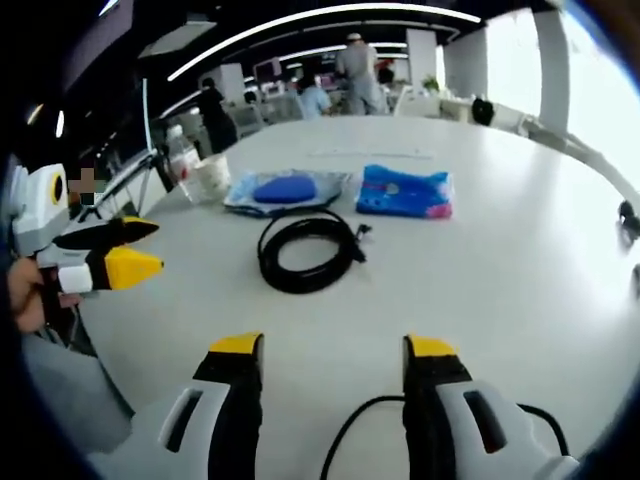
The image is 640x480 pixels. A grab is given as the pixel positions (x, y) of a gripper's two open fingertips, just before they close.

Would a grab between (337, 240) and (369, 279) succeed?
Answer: No

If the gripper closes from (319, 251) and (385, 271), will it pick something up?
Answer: Yes

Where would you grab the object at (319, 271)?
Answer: [[313, 240], [339, 214]]

